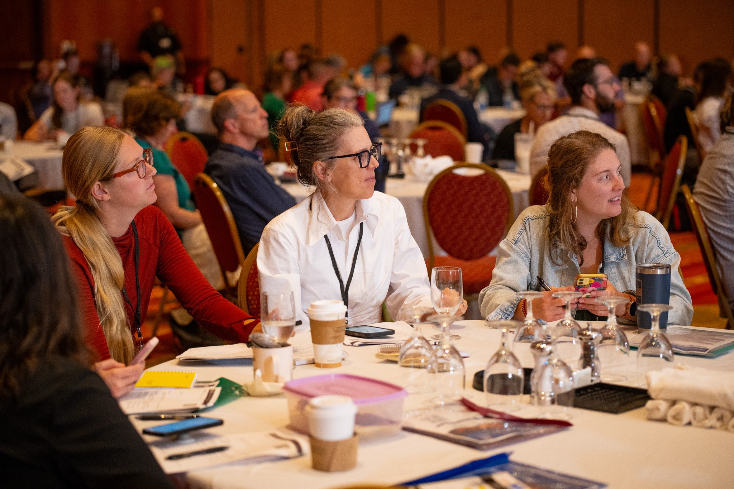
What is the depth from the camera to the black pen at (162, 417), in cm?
276.9
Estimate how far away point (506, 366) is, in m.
2.796
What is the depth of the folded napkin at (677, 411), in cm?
273.5
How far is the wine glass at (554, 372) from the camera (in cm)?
277.3
